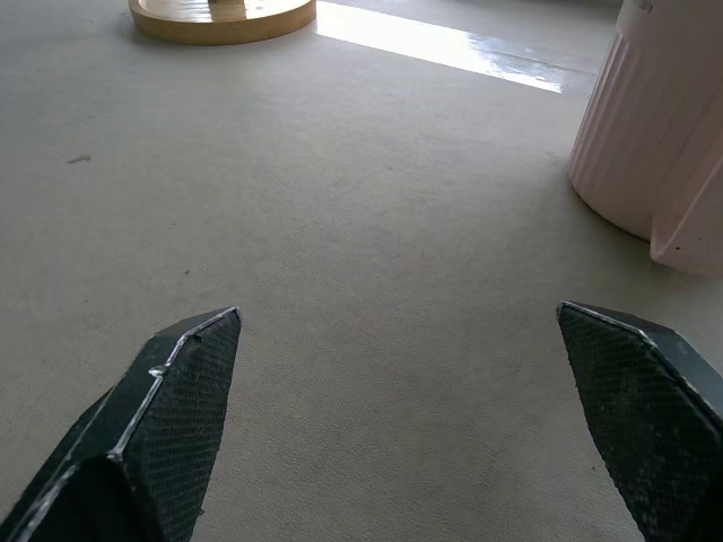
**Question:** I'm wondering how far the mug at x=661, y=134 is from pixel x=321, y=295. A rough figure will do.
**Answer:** About 12 cm.

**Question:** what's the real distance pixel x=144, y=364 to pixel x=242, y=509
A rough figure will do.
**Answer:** About 5 cm.

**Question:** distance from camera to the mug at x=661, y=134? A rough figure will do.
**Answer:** About 14 cm.

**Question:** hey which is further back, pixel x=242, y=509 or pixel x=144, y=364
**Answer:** Pixel x=242, y=509.

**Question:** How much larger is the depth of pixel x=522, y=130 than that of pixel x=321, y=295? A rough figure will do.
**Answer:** About 7 cm.

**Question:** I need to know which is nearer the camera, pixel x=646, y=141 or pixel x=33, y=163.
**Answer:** Pixel x=646, y=141.

